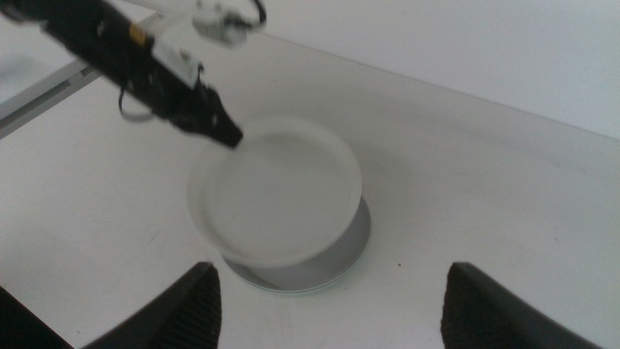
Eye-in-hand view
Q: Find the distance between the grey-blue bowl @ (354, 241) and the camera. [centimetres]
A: 51.6 cm.
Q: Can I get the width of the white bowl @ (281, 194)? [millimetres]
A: 189 mm.
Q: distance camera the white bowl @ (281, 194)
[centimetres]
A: 49.2 cm.
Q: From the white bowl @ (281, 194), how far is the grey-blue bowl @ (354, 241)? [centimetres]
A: 10.4 cm.
